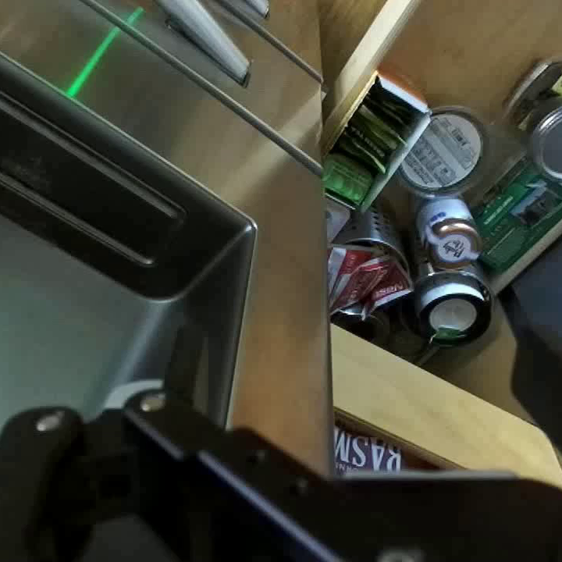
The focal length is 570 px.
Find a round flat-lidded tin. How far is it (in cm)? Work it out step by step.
Position in the image: (442, 162)
Opposite edges: (423, 197), (473, 115)
Size in pixels = sqrt((473 - 423)^2 + (197 - 115)^2) = 96 px
Actual size ≈ 10.9 cm
Depth = focal length * actual size / size in pixels = 570 * 10.9 / 96 = 64.7 cm
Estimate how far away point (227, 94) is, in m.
0.428
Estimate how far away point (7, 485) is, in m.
0.091
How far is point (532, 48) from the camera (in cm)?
67.4
